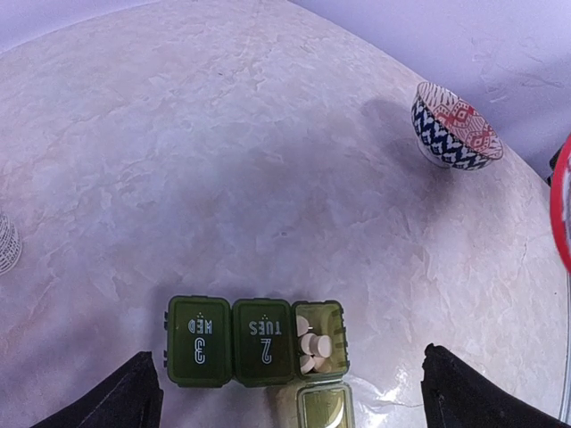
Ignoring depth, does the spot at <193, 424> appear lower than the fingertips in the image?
yes

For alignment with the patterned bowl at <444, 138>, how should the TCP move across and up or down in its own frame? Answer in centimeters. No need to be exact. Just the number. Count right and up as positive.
(15, 4)

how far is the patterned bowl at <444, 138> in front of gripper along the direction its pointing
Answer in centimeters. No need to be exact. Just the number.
20

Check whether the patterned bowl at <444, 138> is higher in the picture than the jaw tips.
yes

